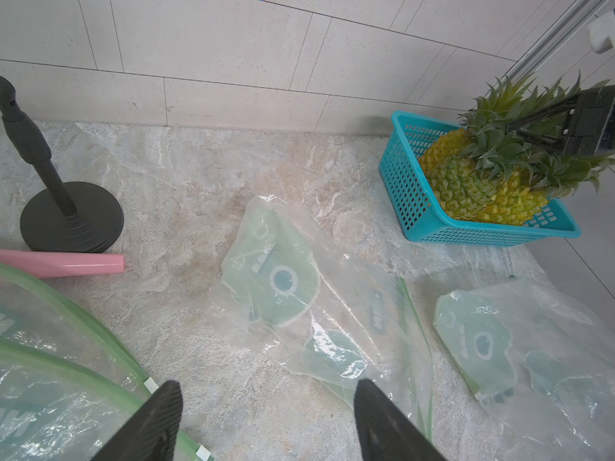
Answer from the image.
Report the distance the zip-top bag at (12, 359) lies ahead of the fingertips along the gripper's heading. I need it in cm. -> Close to 6.5cm.
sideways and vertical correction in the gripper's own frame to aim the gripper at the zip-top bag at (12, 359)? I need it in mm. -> It's 183mm left and 64mm down in the gripper's frame.
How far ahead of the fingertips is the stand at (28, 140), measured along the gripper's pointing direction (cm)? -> 18.8cm along the approach axis.
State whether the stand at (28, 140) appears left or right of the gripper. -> Left.
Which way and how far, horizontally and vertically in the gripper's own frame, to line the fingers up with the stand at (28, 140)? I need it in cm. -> The alignment correction needed for the stand at (28, 140) in the end effector's frame is 22.2cm left and 5.9cm up.
